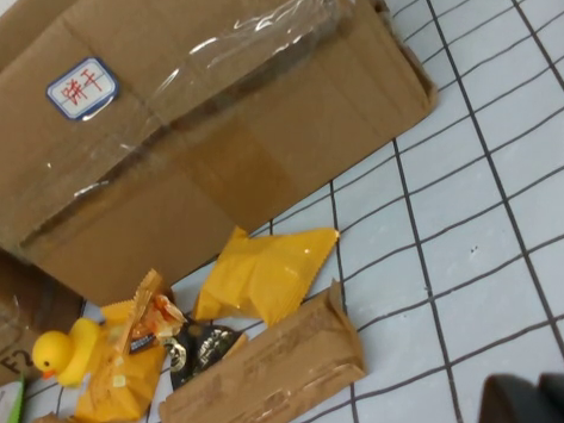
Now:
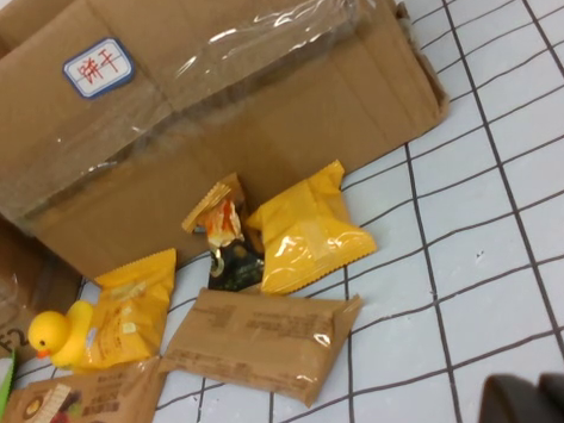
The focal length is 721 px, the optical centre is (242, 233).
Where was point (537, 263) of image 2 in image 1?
[528, 252]
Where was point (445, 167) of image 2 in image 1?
[434, 160]
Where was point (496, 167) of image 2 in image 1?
[484, 156]
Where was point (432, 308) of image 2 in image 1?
[427, 304]
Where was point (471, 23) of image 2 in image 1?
[453, 11]
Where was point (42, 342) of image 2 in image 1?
[46, 363]
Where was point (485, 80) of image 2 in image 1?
[469, 68]
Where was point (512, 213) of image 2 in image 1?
[501, 203]
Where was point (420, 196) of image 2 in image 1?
[411, 192]
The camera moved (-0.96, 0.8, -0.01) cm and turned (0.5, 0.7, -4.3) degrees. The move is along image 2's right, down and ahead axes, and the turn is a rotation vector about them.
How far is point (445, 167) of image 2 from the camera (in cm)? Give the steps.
Same point in image 1: (434, 160)
Lens distortion: small
With the camera's turn undone = (434, 160) rotated by (-0.5, -0.7, 4.3) degrees = (429, 181)
Shift in x = 429 − 445 = -16 px
Pixels from centre = 429 − 242 = 187 px
Depth = (focal length × move right − pixels from centre × move ahead) / shift = (721 × (-0.96) − 187 × (-0.01)) / (-16) = (-692.16 − (-1.87)) / (-16) = -690.29 / (-16) = 43.1 cm
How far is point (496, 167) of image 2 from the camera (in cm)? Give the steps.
Same point in image 1: (484, 156)
Lens distortion: small
With the camera's turn undone = (484, 156) rotated by (-0.5, -0.7, 4.3) degrees = (479, 181)
Shift in x = 479 − 496 = -17 px
Pixels from centre = 479 − 242 = 237 px
Depth = (focal length × move right − pixels from centre × move ahead) / shift = (721 × (-0.96) − 237 × (-0.01)) / (-17) = (-692.16 − (-2.37)) / (-17) = -689.79 / (-17) = 40.6 cm
